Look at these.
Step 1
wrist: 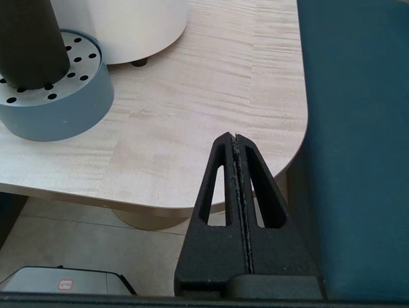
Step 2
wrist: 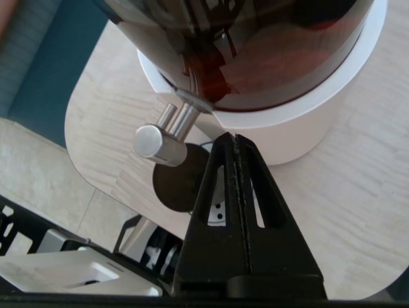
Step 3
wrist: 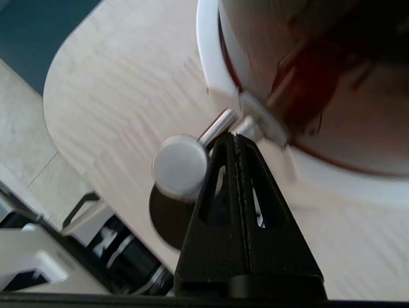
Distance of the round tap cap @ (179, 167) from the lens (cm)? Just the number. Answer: 12.2
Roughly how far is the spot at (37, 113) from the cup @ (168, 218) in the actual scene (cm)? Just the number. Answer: 144.4
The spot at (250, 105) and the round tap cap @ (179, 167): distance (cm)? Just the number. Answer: 4.6
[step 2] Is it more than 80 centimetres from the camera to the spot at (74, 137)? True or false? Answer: false
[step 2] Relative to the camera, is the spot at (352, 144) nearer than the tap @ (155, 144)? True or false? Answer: false
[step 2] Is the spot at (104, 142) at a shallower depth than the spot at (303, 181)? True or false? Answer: false
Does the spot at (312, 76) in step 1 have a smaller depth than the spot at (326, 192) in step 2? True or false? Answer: false
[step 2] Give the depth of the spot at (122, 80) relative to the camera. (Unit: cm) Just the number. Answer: 54.3
